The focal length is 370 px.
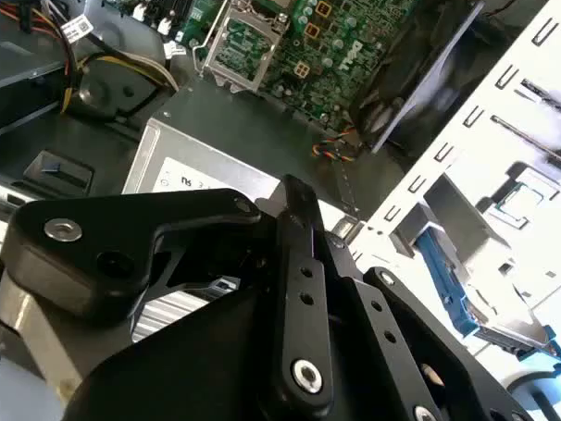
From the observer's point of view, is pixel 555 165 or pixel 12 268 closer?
pixel 12 268

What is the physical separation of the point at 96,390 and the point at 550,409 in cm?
260.6

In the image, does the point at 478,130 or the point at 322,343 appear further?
the point at 478,130

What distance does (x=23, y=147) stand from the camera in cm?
26.7

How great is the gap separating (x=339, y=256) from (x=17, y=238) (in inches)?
3.31

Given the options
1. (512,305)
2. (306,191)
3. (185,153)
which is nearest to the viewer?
(306,191)

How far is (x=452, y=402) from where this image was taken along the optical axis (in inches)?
3.31

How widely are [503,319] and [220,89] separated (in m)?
0.307

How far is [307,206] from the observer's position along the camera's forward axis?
132 mm

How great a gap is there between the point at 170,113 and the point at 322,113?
0.543 feet

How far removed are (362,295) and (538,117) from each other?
35.8cm

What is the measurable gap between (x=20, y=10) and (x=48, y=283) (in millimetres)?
315

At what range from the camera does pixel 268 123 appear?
293mm

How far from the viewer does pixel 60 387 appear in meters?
0.061

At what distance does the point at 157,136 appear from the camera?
0.679 ft

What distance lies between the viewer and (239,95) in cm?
31.0

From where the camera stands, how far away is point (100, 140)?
34.2cm

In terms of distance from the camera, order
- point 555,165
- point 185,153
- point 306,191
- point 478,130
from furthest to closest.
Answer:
1. point 555,165
2. point 185,153
3. point 478,130
4. point 306,191

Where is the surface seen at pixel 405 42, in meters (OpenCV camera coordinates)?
(0.084, -0.113, 0.243)

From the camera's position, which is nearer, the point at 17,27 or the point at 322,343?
the point at 322,343

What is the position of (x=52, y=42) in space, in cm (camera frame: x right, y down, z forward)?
(-18.8, -13.9, 29.8)

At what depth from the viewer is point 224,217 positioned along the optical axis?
10.0cm

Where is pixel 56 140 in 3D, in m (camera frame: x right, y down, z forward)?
(-0.187, -0.059, 0.304)
